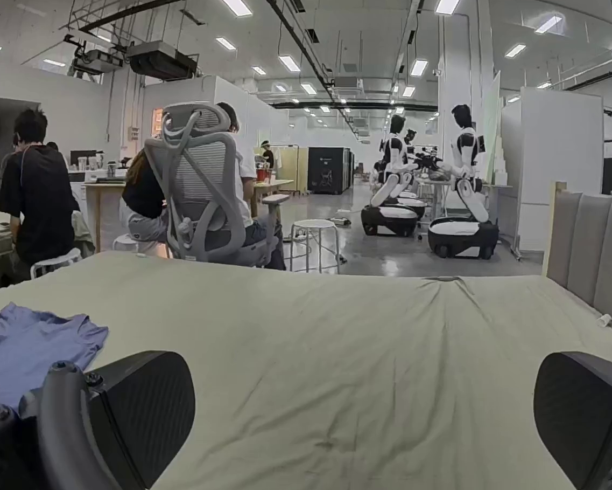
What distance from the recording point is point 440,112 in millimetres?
5032

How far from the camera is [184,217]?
1.409 metres

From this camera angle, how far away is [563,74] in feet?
15.489

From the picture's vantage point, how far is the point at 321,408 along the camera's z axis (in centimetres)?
49.0

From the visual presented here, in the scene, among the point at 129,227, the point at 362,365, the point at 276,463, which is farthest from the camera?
the point at 129,227

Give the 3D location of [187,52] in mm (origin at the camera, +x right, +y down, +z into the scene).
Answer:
(-3131, -4490, 6232)

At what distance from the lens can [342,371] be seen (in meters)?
0.590

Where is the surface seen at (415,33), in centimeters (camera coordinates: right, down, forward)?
(226.0, -464.5, 531.3)

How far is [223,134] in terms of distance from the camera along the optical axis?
1.202 meters

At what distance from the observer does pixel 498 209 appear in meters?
3.103

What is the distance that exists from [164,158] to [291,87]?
23.405ft

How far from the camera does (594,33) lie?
137.94 inches

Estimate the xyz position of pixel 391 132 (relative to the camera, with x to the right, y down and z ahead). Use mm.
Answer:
(1047, -1405, 3557)

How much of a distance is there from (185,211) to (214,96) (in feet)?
19.315

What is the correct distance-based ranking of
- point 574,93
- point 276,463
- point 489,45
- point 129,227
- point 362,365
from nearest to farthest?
point 276,463, point 362,365, point 129,227, point 574,93, point 489,45

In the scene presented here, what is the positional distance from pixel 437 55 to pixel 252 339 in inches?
278.61

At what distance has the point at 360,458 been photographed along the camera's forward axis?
377 millimetres

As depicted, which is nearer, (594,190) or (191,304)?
(191,304)

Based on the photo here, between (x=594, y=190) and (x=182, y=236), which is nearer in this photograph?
(x=182, y=236)

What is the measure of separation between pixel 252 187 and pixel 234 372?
118.2 centimetres

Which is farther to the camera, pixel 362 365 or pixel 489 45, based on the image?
pixel 489 45

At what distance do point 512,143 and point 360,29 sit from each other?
5.308m

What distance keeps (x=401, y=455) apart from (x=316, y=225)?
192.4cm
